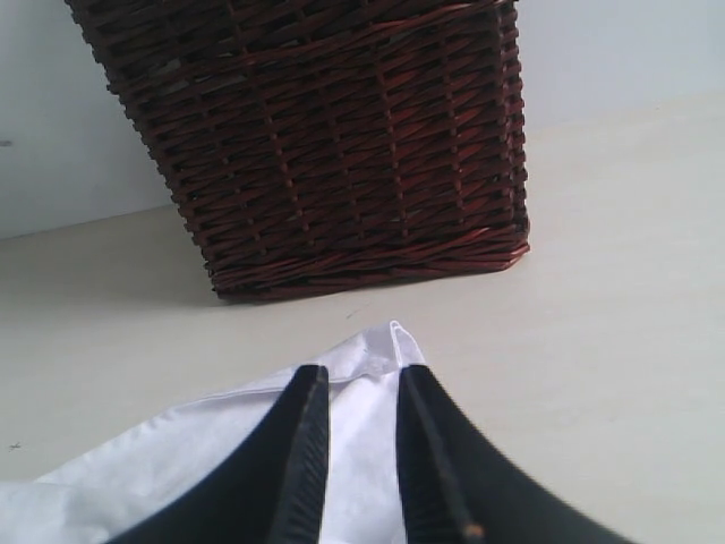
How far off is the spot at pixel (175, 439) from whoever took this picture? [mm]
374 millimetres.
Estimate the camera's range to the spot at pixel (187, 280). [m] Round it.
0.56 metres.
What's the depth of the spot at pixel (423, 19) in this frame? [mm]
356 millimetres.
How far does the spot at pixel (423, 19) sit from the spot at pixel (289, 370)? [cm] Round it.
26 centimetres.
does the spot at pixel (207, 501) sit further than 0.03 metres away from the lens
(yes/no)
Yes.
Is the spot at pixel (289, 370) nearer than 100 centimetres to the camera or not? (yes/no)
Yes.
